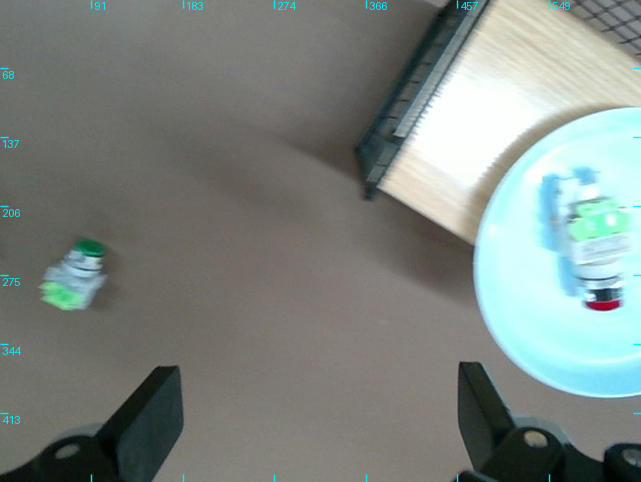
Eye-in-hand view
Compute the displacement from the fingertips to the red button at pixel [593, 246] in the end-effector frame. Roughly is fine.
151 millimetres to the right, 24 millimetres up, 111 millimetres forward

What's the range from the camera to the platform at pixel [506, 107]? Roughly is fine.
288 millimetres

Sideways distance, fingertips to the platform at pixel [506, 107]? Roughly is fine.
105 millimetres to the right

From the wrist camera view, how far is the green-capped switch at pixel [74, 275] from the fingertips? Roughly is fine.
380 millimetres

